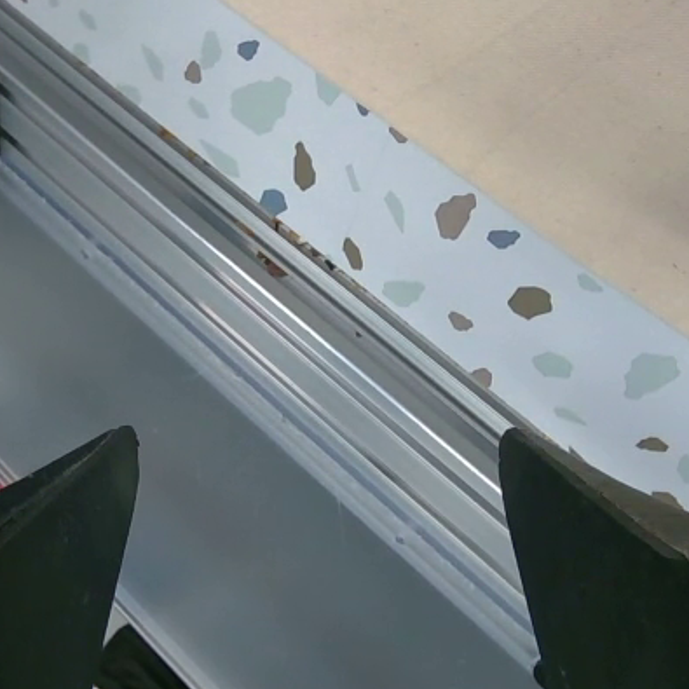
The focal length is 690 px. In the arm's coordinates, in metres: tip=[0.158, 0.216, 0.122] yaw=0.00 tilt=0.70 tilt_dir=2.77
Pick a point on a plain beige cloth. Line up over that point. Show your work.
Plain beige cloth: pixel (653, 95)
Going straight down, the gripper lands at: (540, 248)
Offset right in the picture ≈ 0.023 m
Offset up in the picture ≈ 0.053 m
Picture right, in the arm's axes = (cos(yaw), sin(yaw)) = (cos(0.00), sin(0.00)) = (1.000, 0.000)
Picture up, in the arm's axes = (-sin(yaw), cos(yaw)) = (0.000, 1.000)
Move = offset right · picture right + offset up · picture up = 0.023 · (1.000, 0.000) + 0.053 · (0.000, 1.000) = (0.023, 0.053) m
New position = tip + move = (0.158, 0.216) + (0.023, 0.053) = (0.181, 0.269) m
Length of the move = √(0.023² + 0.053²) = 0.058 m
Already lined up (within 0.02 m)? 0.058 ≥ 0.02, so no
